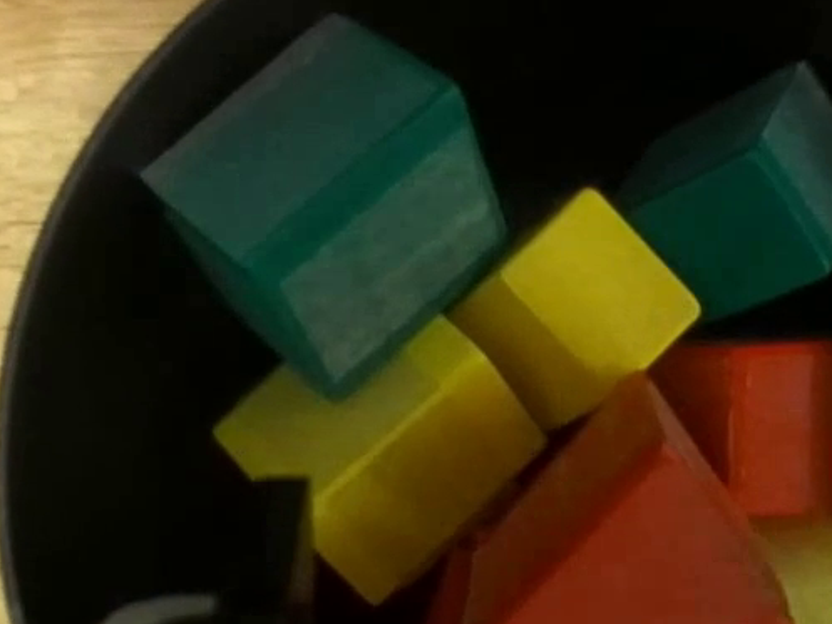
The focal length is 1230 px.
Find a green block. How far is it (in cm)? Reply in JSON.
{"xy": [327, 191], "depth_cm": 16.8}
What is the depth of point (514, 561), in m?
0.18
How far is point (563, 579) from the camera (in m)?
0.17
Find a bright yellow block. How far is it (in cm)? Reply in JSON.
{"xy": [580, 312], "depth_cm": 19.4}
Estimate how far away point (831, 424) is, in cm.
19.9
